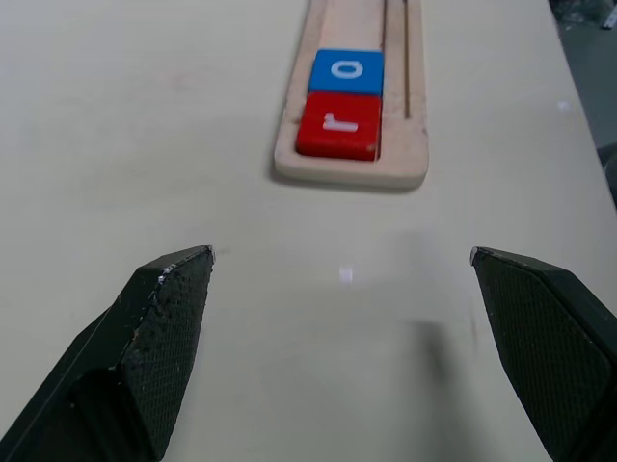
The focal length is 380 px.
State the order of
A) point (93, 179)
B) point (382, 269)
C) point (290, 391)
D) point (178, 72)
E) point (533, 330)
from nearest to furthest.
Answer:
point (533, 330) → point (290, 391) → point (382, 269) → point (93, 179) → point (178, 72)

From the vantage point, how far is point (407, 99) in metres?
0.166

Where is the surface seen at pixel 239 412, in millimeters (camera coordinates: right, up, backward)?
(-18, -48, -102)

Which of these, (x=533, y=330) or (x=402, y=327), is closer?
(x=533, y=330)

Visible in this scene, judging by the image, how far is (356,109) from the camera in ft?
0.509

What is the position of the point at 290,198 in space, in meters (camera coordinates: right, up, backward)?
(-0.006, 0.013, -0.145)

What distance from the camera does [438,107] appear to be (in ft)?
0.561

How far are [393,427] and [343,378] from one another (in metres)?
0.018

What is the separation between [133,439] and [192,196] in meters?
0.098

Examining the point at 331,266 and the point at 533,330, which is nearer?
the point at 533,330

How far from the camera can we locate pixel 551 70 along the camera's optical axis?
0.185m

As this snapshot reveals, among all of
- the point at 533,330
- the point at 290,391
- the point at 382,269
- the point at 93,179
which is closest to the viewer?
the point at 533,330

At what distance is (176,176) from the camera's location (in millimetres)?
152

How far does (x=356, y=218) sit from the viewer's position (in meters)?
0.139

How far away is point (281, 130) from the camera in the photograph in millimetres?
157

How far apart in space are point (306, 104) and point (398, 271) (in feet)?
0.263

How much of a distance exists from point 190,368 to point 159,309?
22mm

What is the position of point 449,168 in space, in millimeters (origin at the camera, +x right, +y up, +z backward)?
(57, 26, -151)

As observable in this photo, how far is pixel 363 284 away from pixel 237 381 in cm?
4.9

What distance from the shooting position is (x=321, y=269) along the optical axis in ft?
0.420

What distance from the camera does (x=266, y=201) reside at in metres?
0.145

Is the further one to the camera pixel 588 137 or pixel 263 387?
pixel 588 137
